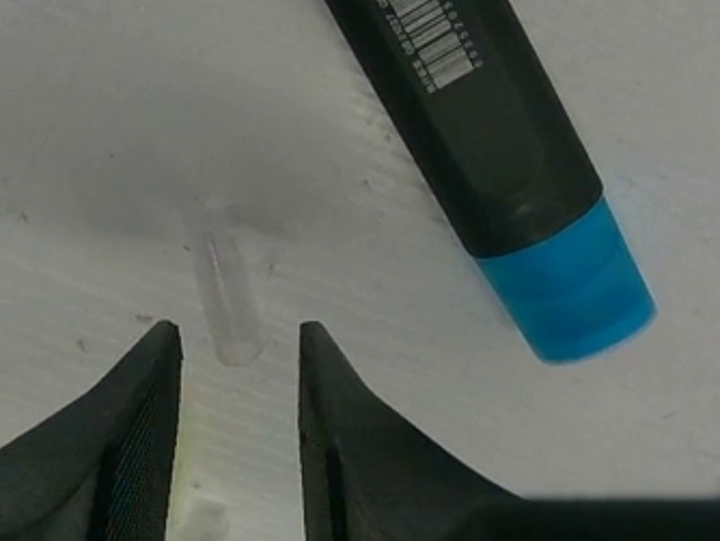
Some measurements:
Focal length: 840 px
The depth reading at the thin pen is 17.6 cm.
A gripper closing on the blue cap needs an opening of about 2.5 cm.
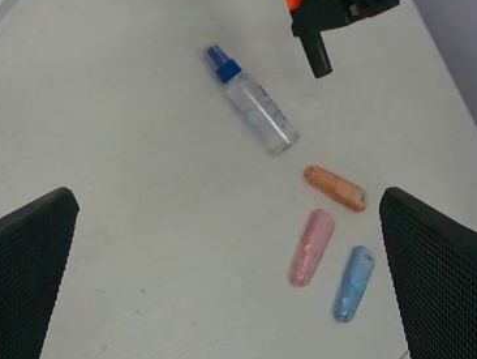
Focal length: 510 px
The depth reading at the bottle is 51.5 cm.
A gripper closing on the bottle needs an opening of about 3.6 cm.
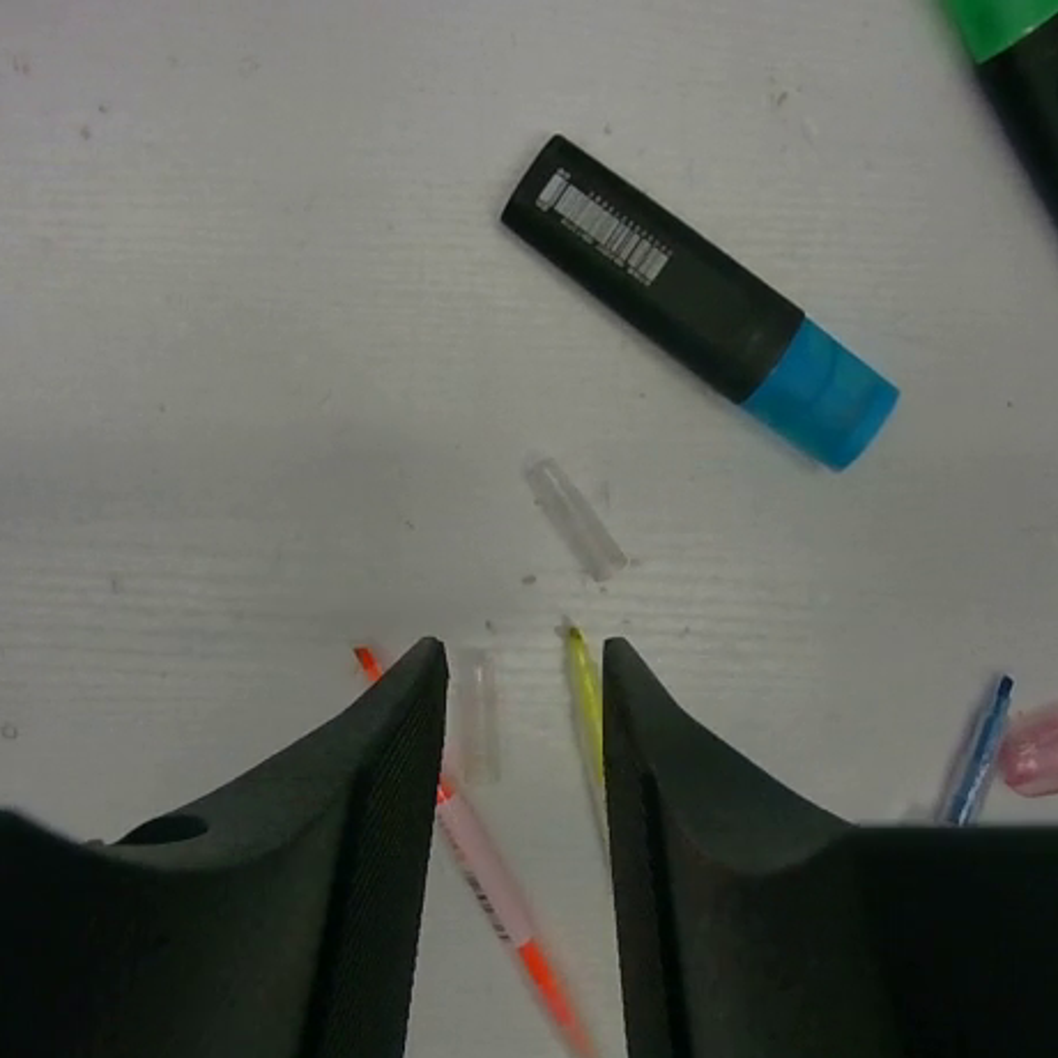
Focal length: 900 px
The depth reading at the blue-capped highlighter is 21.0 cm.
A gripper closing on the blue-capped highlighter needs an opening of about 2.6 cm.
